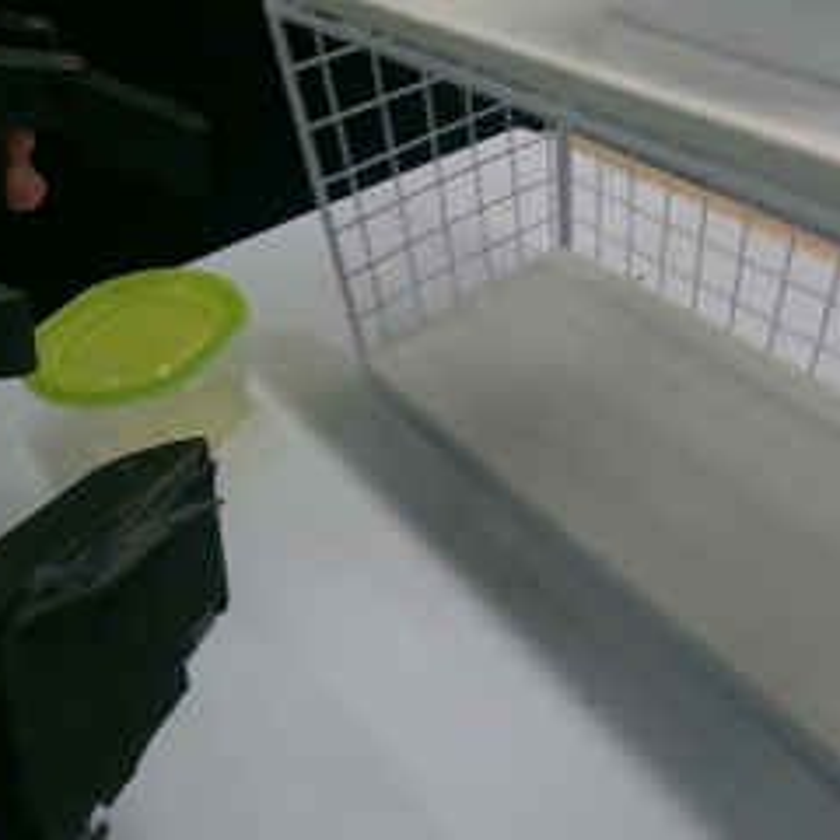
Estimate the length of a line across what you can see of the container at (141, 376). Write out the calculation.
True size ≈ 9.0 cm
Opposite edges: (42, 394), (238, 343)
Size in the image = √((238 - 42)² + (394 - 343)²) = 203 px
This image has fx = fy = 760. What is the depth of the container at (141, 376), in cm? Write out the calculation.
Depth = focal length × true size / size in the image = 760 × 9.0 / 203 = 33.7 cm
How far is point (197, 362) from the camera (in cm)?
35.5
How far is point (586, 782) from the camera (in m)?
0.263
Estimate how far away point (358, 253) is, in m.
0.515
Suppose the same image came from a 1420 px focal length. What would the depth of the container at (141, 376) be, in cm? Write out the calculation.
Depth = focal length × true size / size in the image = 1420 × 9.0 / 203 = 63.0 cm
